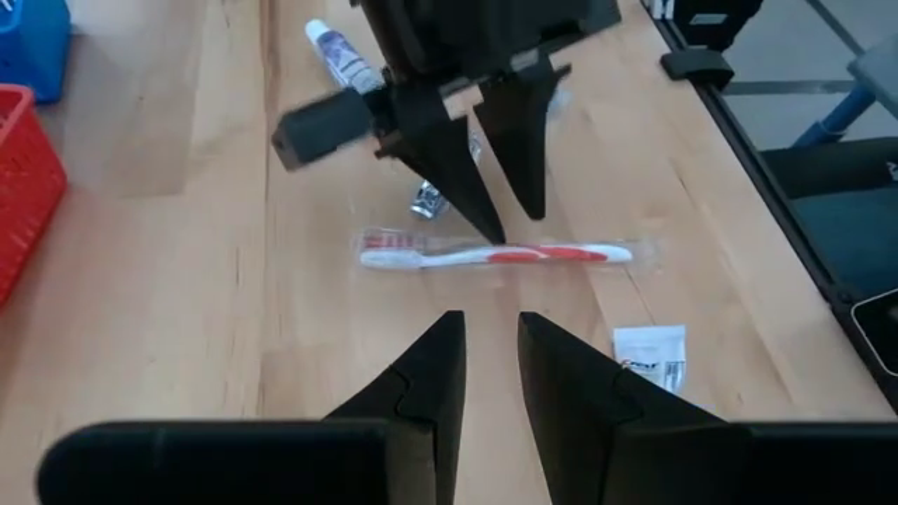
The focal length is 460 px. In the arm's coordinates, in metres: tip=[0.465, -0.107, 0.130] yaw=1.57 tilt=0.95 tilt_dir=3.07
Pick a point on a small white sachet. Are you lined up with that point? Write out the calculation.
Small white sachet: at (651, 351)
Where the gripper would land if lowered vertically: (448, 449)
Gap right in the image ≈ 0.106 m
Gap up in the image ≈ 0.047 m
Image right, in the arm's axes = (cos(yaw), sin(yaw)) = (cos(1.57), sin(1.57)) = (0.001, 1.000)
Image up, in the arm's axes = (-sin(yaw), cos(yaw)) = (-1.000, 0.001)
Move = gap right × image right + gap up × image up = 0.106 × (0.001, 1.000) + 0.047 × (-1.000, 0.001) = (-0.047, 0.106) m
New position = tip + move = (0.465, -0.107) + (-0.047, 0.106) = (0.418, -0.001) m
Distance to move = √((-0.047)² + 0.106²) = 0.116 m
Lined up (within 0.02 m)? 0.116 ≥ 0.02, so no
